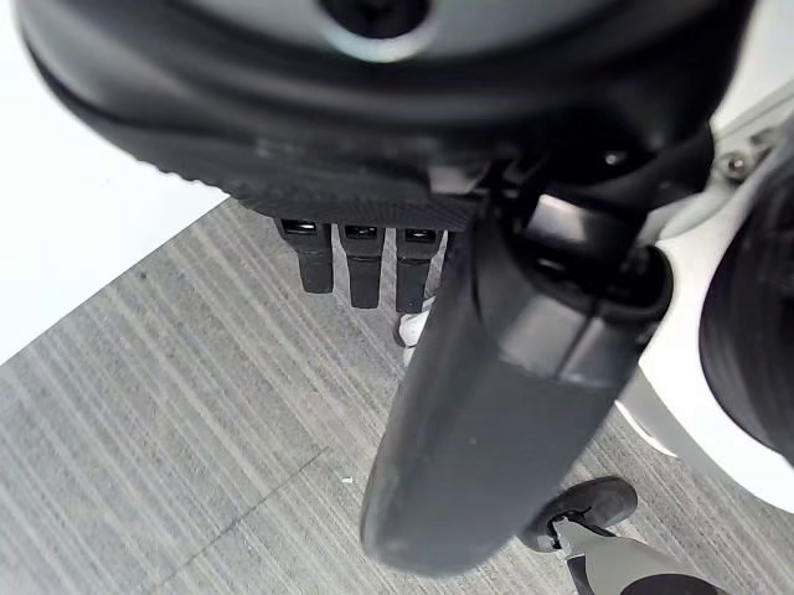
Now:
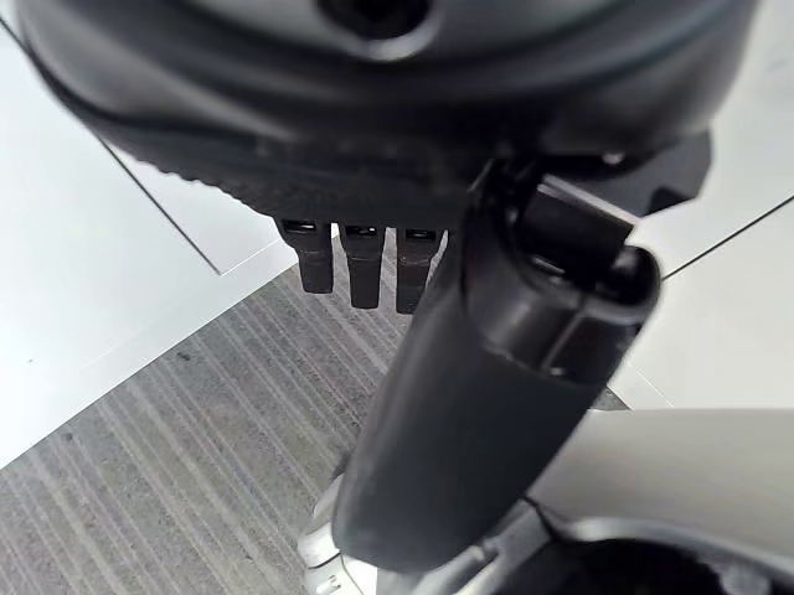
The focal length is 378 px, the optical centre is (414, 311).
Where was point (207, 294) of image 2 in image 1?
hidden
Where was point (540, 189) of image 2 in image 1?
moved
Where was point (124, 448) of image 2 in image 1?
[194, 293]
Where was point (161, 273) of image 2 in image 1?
hidden
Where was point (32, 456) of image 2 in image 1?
[110, 296]
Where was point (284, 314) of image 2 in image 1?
hidden
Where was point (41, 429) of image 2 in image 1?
[115, 271]
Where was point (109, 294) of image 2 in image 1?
hidden
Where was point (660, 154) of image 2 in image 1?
on the gripper
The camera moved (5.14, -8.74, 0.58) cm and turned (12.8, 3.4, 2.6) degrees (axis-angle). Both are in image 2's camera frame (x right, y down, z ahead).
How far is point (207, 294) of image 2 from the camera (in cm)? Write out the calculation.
Match in image 1: hidden, so can't triangulate
Depth ~ 63.8 cm
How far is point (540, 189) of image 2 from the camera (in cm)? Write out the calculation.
Match in image 1: it moved, so can't triangulate
Depth ~ 5.2 cm
